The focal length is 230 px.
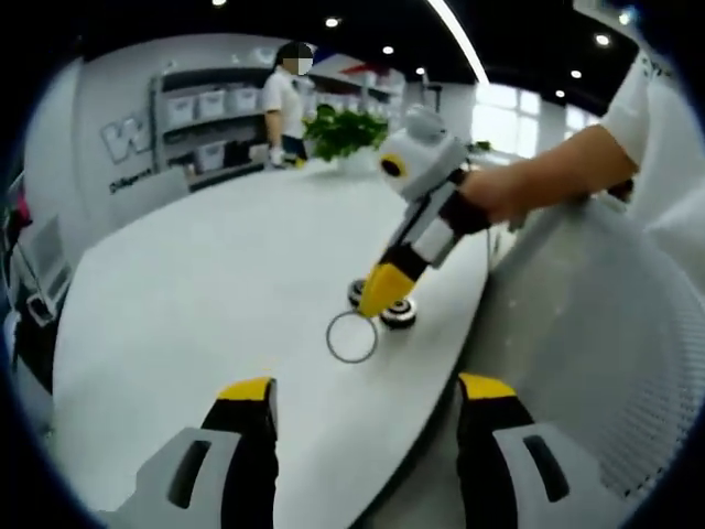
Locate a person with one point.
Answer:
(285, 105)

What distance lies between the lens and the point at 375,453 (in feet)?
0.462

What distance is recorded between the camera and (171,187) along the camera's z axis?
0.880 m

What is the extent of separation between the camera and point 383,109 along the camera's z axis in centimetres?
333.3

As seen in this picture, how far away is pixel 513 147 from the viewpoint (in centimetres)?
333.2

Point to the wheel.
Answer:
[391, 313]

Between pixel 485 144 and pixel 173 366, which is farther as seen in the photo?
pixel 485 144

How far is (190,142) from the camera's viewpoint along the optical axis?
1.706 meters

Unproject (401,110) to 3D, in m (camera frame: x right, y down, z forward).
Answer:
(0.859, -3.295, 3.939)

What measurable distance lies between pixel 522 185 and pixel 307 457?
0.311m

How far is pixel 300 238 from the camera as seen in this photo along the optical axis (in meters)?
0.431

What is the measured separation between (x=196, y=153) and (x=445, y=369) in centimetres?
257.8

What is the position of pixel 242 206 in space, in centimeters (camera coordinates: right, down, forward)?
(-35.0, -19.5, 62.3)

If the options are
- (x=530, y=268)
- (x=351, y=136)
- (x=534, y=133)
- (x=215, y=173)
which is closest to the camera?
(x=530, y=268)

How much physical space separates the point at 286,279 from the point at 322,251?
88 mm

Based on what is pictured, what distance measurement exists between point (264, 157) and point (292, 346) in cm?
259.5

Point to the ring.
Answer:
(350, 337)

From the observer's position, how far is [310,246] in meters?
0.406

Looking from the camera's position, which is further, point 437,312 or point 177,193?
point 177,193

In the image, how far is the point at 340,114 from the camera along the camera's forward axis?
777mm
